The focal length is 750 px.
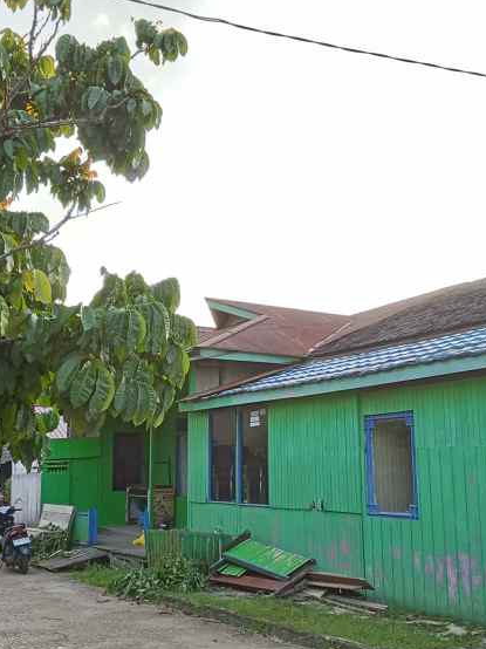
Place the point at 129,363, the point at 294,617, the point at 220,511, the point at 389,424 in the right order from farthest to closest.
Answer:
the point at 220,511
the point at 389,424
the point at 294,617
the point at 129,363

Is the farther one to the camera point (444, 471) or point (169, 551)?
point (169, 551)

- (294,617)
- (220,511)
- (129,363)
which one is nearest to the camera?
(129,363)

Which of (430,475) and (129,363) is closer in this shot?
(129,363)

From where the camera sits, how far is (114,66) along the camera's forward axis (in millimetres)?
5653

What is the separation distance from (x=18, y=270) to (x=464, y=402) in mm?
5753

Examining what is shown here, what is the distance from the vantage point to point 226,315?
18128 millimetres

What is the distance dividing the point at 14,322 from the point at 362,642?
4985 mm

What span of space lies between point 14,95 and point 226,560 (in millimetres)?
7911

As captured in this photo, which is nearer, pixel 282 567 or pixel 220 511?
pixel 282 567

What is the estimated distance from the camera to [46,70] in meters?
6.28

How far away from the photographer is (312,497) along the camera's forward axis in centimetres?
1077

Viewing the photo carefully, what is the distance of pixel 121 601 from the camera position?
415 inches

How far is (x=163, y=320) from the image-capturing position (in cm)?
403

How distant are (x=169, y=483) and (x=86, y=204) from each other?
11891 mm

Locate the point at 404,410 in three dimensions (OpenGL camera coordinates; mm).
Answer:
(2021, -1082, -9450)

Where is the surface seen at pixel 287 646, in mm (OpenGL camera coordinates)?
(470, -3375, -7727)

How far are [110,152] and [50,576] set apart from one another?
960cm

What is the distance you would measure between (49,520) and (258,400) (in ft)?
23.3

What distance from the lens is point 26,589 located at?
1169 centimetres

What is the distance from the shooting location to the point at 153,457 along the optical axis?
690 inches

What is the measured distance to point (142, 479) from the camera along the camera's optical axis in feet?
60.9

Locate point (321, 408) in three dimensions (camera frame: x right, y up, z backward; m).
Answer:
(1.13, -1.21, -10.87)
